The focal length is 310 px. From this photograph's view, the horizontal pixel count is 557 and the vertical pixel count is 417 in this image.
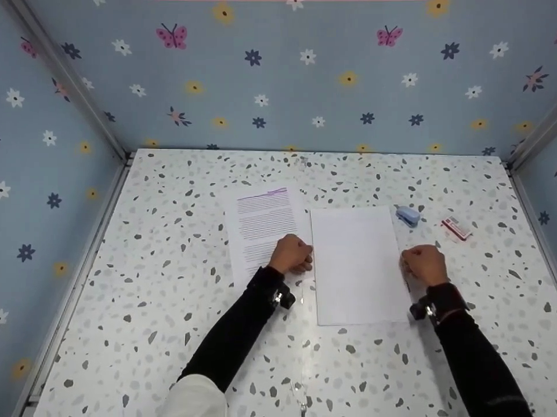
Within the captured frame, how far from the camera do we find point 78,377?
0.633 meters

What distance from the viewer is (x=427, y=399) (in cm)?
57.1

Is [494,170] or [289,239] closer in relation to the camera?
[289,239]

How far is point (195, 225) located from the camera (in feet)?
2.654

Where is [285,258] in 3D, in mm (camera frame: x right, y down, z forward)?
(16, 103, 632)

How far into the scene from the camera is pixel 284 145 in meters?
0.921

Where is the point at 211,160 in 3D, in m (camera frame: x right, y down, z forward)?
(-0.199, -0.145, 0.928)

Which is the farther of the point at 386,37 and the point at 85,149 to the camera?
the point at 85,149

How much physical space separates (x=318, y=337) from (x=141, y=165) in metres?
0.692

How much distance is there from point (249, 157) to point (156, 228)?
32.5 cm

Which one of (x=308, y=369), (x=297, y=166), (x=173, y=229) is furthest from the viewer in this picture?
(x=297, y=166)

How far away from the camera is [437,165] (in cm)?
88.1

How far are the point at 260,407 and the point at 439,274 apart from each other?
434 mm

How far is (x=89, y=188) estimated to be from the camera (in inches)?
34.41

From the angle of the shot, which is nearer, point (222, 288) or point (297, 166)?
point (222, 288)

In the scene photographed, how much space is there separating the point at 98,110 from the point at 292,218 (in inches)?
23.11

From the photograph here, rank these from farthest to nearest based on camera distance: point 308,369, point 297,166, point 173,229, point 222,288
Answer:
point 297,166, point 173,229, point 222,288, point 308,369

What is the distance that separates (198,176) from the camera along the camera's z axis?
35.31 inches

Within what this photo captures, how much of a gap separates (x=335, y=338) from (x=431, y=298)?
0.215 meters

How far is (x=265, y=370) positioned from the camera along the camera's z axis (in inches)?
24.35

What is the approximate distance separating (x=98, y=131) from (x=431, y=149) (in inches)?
37.37

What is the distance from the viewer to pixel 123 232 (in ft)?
2.652

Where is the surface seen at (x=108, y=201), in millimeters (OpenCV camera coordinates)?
(-490, -20, 921)
